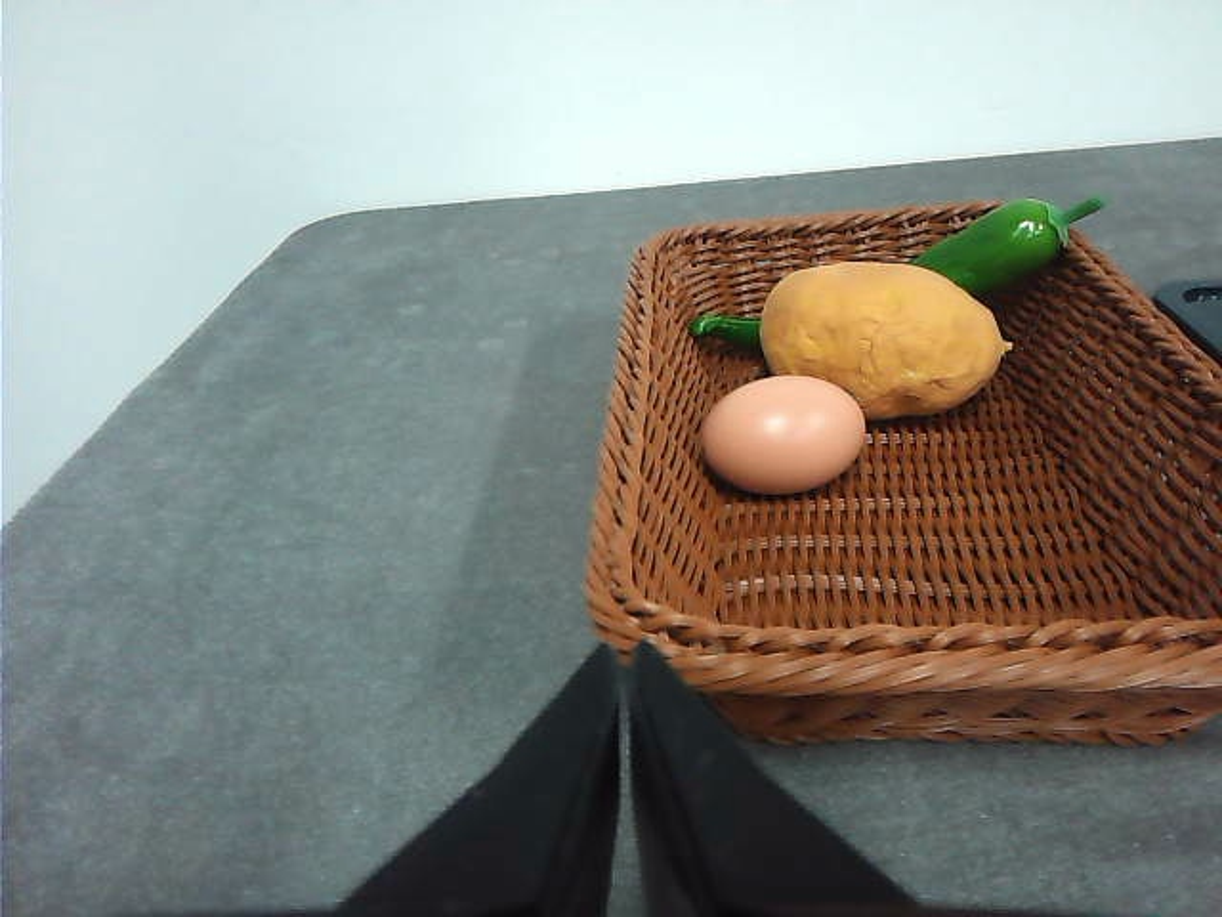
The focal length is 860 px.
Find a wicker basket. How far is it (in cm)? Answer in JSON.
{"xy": [1007, 574], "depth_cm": 28.2}
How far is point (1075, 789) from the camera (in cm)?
22.8
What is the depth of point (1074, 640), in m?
0.191
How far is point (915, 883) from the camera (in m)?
0.212
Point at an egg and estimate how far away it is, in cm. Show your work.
Position in the image: (783, 434)
Edges: (701, 434), (863, 434)
Size in the image = 863 − 701 = 162 px
True size ≈ 5.9 cm
Depth = focal length × true size ÷ size in the image = 860 × 5.9 ÷ 162 = 31.3 cm
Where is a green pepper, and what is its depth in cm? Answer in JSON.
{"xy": [1016, 237], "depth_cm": 36.4}
